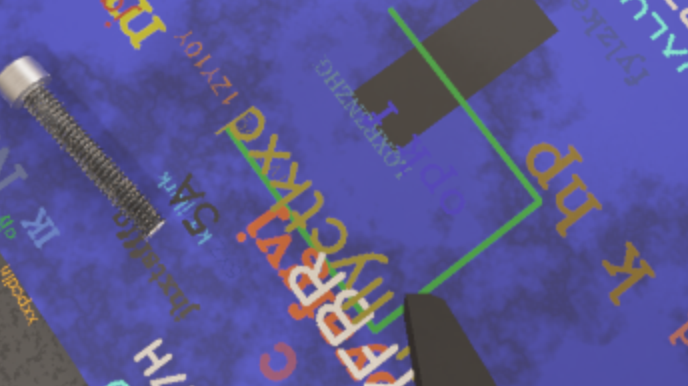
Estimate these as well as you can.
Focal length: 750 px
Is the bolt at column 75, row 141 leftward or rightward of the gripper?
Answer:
left
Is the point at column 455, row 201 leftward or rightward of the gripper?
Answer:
right
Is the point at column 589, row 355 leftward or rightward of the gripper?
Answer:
right
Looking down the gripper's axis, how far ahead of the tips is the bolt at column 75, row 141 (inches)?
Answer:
4 in
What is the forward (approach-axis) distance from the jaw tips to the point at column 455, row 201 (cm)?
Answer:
10 cm
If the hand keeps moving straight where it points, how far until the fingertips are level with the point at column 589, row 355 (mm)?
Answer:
71 mm
